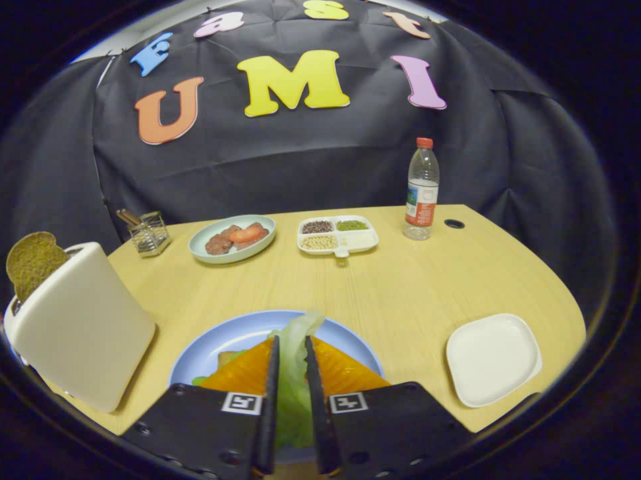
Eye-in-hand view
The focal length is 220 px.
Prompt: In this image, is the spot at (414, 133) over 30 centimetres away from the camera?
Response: Yes.

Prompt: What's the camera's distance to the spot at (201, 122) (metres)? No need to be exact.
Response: 0.55 metres.

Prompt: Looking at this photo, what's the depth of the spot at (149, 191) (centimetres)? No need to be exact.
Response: 62 centimetres.

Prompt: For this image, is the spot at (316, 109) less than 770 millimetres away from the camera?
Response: Yes.

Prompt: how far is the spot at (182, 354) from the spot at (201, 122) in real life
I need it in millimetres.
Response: 773 millimetres.

